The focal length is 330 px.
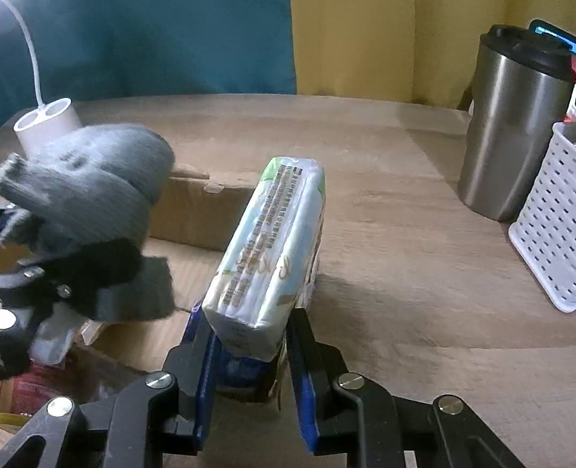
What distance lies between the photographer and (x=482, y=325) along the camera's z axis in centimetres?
20.7

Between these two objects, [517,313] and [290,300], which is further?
[517,313]

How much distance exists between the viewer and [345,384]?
3.07 inches

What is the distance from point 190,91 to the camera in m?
0.464

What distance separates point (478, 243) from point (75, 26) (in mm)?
609

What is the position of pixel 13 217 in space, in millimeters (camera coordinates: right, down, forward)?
(-122, -7, 111)

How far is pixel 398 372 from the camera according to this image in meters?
0.192

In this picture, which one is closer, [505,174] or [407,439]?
[407,439]

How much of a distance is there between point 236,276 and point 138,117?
1.423ft

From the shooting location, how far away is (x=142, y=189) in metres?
0.142

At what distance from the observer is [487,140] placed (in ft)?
0.762

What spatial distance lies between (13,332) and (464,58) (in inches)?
20.40

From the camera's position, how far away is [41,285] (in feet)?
0.291

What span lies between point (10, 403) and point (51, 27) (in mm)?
553

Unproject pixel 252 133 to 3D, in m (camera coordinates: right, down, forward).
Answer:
(-0.041, -0.120, 0.383)

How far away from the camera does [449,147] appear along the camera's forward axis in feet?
1.150

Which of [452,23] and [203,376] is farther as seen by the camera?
[452,23]

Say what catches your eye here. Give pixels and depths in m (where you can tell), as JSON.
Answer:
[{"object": "white perforated basket", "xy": [575, 223]}, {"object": "green-and-white tissue pack", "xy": [274, 256], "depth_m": 0.098}, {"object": "red can", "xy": [26, 390], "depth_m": 0.130}, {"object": "steel tumbler", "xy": [511, 126], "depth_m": 0.206}]
